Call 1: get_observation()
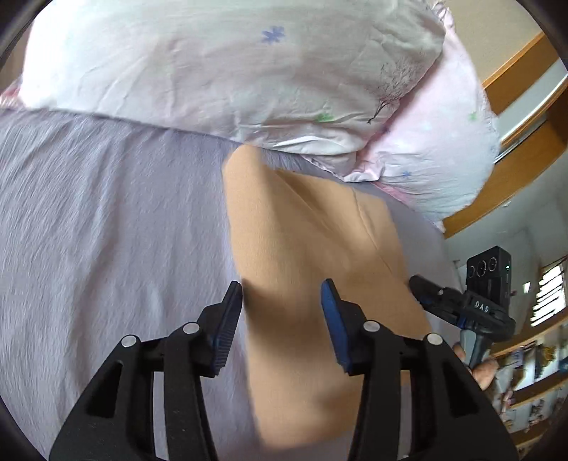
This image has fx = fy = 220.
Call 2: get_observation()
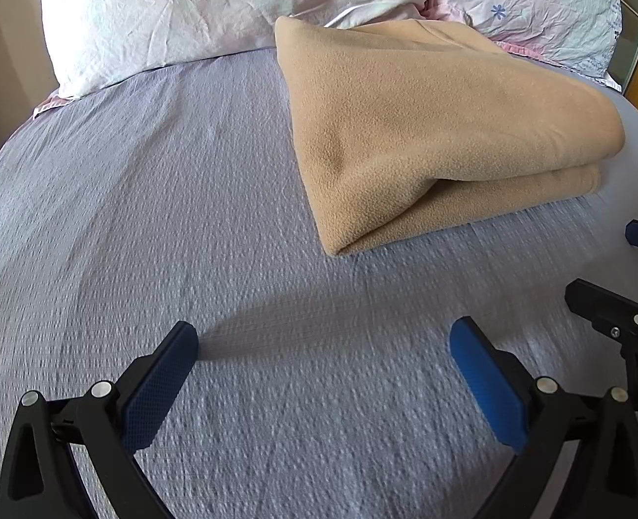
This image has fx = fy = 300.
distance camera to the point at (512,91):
12.5 cm.
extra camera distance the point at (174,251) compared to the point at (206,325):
2.1 cm.
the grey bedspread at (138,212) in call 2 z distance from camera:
16.1 cm.
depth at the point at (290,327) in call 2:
12.1 cm.
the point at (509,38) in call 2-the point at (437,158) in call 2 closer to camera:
The point at (437,158) in call 2.
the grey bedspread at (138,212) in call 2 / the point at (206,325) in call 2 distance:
9.1 cm.
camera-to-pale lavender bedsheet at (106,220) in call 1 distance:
13.0 cm.
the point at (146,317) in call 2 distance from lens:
12.4 cm.
